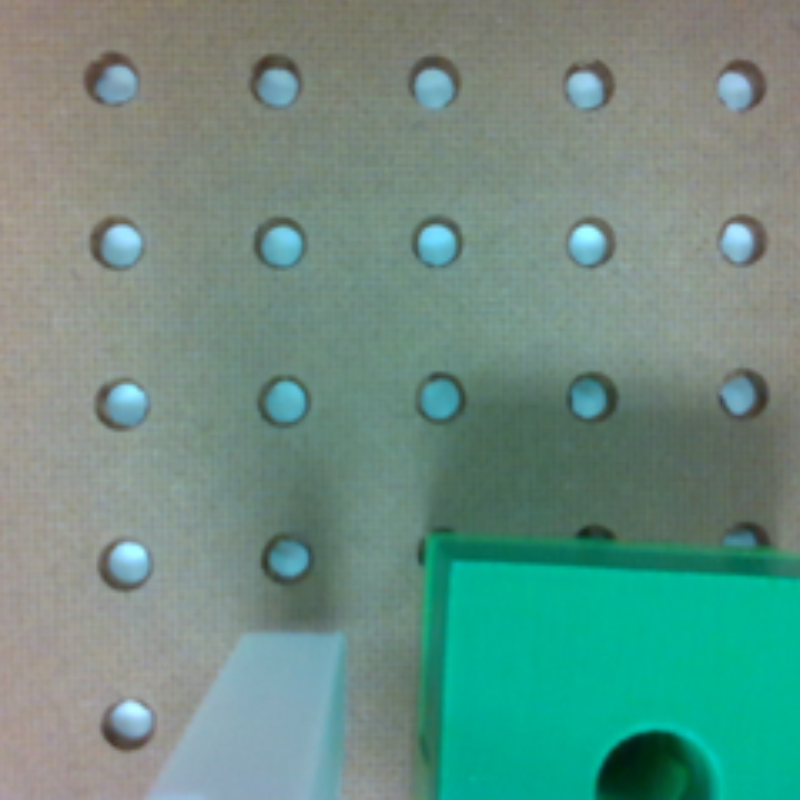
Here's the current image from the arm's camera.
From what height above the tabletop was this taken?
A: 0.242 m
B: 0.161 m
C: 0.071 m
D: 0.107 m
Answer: B
